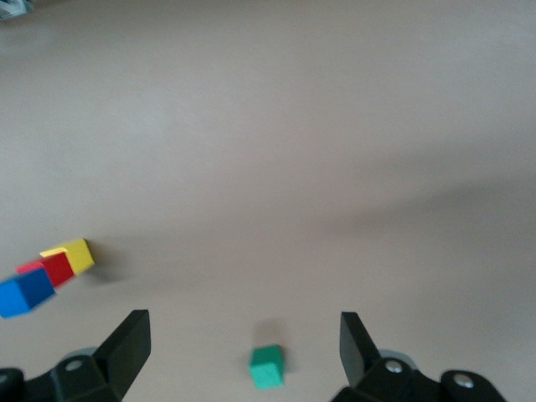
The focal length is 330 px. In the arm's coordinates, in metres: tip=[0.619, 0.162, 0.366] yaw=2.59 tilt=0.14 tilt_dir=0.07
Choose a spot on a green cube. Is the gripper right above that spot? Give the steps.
Green cube: at (268, 367)
Where the gripper would land: (287, 194)
Gap right in the picture ≈ -0.031 m
Gap up in the picture ≈ -0.294 m
Picture right, in the arm's axes = (cos(yaw), sin(yaw)) = (cos(2.59), sin(2.59)) = (-0.852, 0.524)
Picture up, in the arm's axes = (-sin(yaw), cos(yaw)) = (-0.524, -0.852)
Move = gap right · picture right + gap up · picture up = -0.031 · (-0.852, 0.524) + (-0.294) · (-0.524, -0.852) = (0.180, 0.234) m
New position = tip + move = (0.619, 0.162) + (0.180, 0.234) = (0.799, 0.396) m
Distance to move = √(0.180² + 0.234²) = 0.295 m
Lined up (within 0.02 m)? 0.295 ≥ 0.02, so no
